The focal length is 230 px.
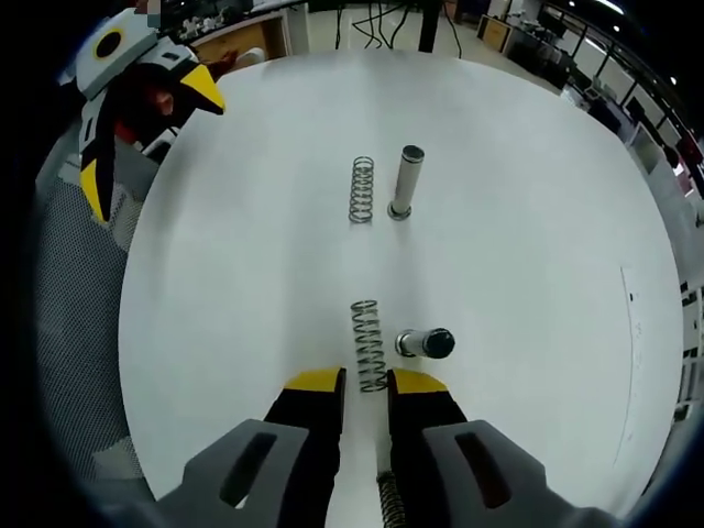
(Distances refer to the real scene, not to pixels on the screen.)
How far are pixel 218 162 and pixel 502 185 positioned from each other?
26.8 cm

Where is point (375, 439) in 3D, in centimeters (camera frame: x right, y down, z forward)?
(0.9, 10.1, 11.1)

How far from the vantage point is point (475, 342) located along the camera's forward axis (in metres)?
0.130

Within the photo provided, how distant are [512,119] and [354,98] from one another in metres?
0.208

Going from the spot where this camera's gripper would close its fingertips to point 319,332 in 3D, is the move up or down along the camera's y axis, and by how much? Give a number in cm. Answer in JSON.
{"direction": "up", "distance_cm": 2.4}

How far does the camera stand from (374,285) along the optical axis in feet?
0.466

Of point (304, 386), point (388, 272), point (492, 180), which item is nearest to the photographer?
point (304, 386)

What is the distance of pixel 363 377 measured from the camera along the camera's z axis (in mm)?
124

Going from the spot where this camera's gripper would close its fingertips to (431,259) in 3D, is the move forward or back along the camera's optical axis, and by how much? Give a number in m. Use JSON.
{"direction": "forward", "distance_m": 0.022}

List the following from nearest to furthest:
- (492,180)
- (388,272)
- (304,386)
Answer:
1. (304,386)
2. (388,272)
3. (492,180)

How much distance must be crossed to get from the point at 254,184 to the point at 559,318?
27.1cm

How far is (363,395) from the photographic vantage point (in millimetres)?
121

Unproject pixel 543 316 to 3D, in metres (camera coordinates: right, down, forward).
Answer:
(0.138, 0.036, 0.134)

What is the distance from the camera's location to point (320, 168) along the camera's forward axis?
0.565 ft

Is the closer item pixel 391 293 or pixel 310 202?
pixel 391 293

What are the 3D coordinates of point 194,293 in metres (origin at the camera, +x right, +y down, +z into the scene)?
(-0.122, 0.018, 0.139)

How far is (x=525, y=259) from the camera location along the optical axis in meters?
0.149

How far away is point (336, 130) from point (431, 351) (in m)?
0.200

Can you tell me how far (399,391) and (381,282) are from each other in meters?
0.073

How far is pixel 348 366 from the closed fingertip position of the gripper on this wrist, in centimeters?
1.3

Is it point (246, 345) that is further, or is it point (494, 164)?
point (494, 164)

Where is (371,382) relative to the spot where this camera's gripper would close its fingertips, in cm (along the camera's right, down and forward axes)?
(0.2, 0.3, -0.2)

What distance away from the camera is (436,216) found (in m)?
0.158

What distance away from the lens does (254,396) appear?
11.9 cm

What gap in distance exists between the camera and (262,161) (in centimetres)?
17.7

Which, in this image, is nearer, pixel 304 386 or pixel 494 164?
pixel 304 386

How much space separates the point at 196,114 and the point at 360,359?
0.384m
